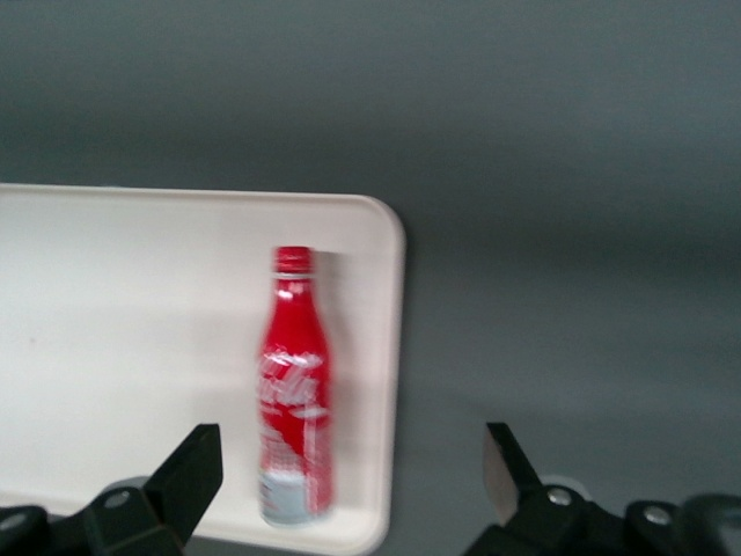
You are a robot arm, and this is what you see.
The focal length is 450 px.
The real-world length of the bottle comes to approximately 19.5 centimetres.
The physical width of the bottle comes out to 4.8 centimetres.
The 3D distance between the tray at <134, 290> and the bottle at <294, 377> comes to 17.4 centimetres.
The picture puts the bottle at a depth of 30.0 centimetres.
